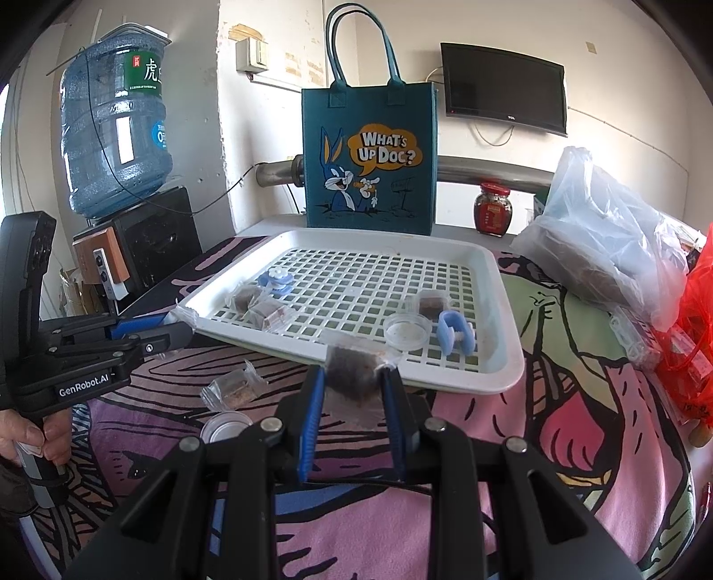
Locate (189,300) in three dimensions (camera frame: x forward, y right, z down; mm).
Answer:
(251, -171, 0)

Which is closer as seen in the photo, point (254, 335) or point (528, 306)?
point (254, 335)

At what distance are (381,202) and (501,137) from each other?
1.293m

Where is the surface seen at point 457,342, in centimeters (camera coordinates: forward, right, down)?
(21.8, 8.8, 3.5)

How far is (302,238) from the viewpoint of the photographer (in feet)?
1.359

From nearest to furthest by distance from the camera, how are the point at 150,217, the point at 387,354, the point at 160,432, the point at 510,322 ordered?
the point at 387,354 → the point at 160,432 → the point at 510,322 → the point at 150,217

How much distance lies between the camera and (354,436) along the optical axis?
6.51 inches

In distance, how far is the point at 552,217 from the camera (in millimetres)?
347

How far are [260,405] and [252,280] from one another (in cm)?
19.0

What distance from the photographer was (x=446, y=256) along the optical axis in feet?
1.161

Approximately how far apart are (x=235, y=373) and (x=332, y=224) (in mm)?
406

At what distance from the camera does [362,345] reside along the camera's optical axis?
124mm

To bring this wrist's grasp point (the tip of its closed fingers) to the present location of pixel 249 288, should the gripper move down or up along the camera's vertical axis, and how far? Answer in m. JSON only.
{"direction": "up", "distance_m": 0.050}

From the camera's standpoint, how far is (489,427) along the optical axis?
15.9cm

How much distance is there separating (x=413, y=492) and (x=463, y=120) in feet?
5.474

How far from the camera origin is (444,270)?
0.334m

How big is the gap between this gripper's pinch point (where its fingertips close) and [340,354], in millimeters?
17

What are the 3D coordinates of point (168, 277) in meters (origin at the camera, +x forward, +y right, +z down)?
(0.381, -0.308, -0.040)

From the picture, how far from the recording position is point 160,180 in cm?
42.5

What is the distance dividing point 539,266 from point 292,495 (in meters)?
0.427

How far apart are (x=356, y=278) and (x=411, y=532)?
26.7cm

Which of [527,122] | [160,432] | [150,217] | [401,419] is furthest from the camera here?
[527,122]

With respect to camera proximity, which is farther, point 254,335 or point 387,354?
point 254,335

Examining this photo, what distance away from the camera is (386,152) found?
45.1cm

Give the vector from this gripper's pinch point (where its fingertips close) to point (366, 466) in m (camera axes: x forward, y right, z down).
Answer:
(0.017, 0.007, 0.064)

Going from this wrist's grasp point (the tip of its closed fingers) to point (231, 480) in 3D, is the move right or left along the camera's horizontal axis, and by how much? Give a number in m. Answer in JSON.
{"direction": "left", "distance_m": 0.031}

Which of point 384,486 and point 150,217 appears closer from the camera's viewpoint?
point 384,486
